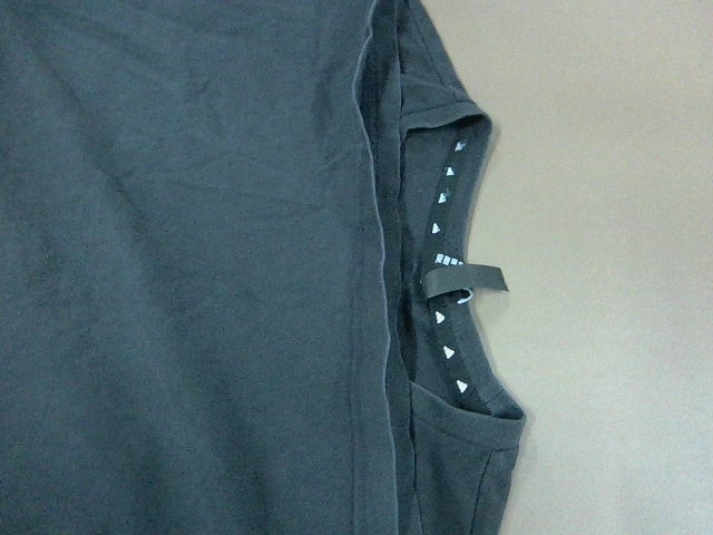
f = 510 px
- Is pixel (558, 152) more than 500 mm from where the picture was taken?
a: No
b: Yes
- a
- Is pixel (64, 352) more than 600 mm from where the picture was taken?
a: No
b: Yes
- a
- Is pixel (498, 459) more than 100 mm from where the picture was taken?
a: No
b: Yes
- b
- Is pixel (518, 299) more than 200 mm from where the picture was taken?
a: No
b: Yes
- b
- Is pixel (588, 178) more than 200 mm from where the picture was taken?
a: Yes
b: No
- a
- Is pixel (535, 133) more than 570 mm from where the picture was taken?
a: Yes
b: No
- b
- How far does the camera sit from pixel (435, 105)?
a: 200 mm
b: 335 mm
c: 561 mm
- b
